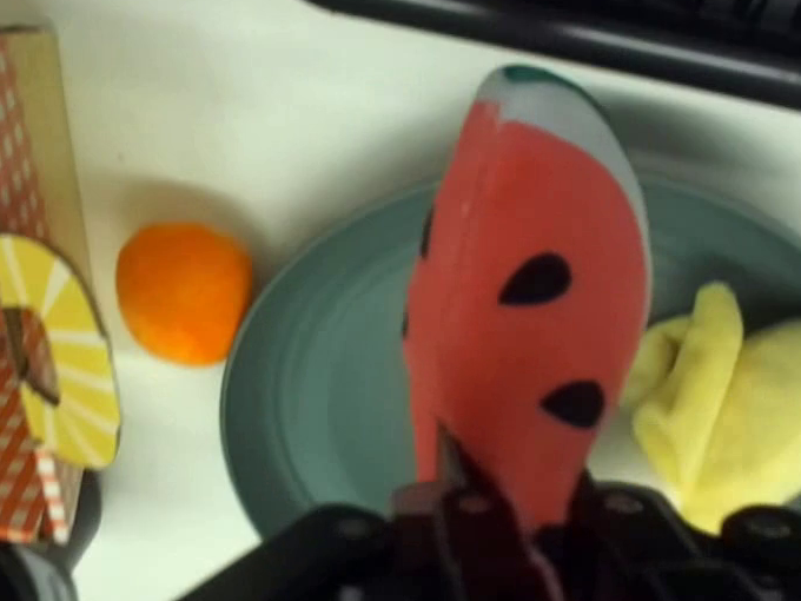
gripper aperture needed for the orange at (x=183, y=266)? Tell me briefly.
The estimated width of the orange at (x=183, y=266) is 1.9 inches.
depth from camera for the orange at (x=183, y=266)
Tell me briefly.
The depth of the orange at (x=183, y=266) is 12.1 inches.
